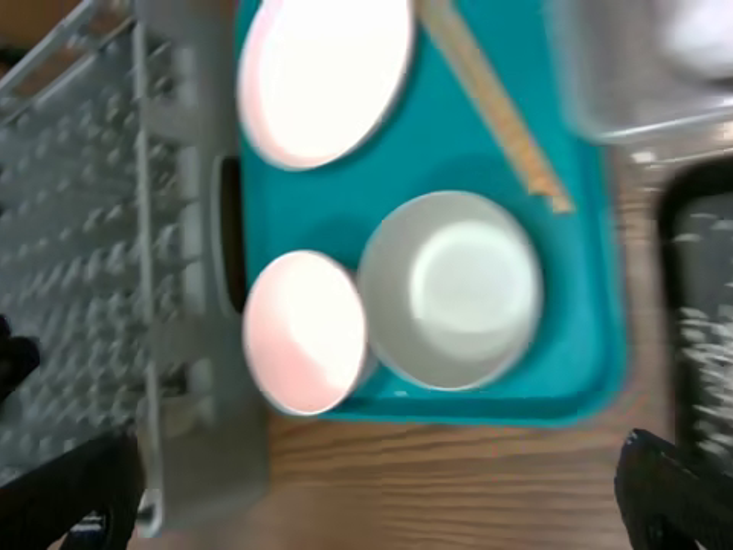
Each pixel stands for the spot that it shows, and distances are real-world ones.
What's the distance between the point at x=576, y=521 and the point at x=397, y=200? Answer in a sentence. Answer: distance from the point at x=576, y=521 to the point at x=397, y=200 is roughly 24.5 cm
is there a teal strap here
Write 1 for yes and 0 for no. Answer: 0
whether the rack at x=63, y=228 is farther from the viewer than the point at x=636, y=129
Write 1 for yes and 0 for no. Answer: 1
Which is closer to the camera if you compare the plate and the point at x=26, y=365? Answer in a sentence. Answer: Looking at the plate and the point at x=26, y=365, the camera sits closer to the point at x=26, y=365.
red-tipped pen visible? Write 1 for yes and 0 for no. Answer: 0
